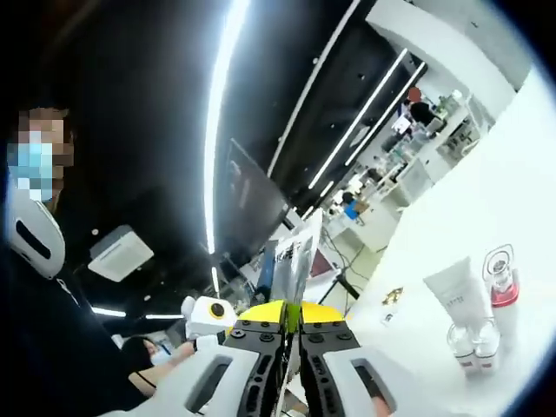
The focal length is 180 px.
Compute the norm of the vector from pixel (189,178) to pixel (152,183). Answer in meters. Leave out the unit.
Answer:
0.580
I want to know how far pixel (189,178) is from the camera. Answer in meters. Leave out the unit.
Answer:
2.326
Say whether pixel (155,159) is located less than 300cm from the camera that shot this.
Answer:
Yes
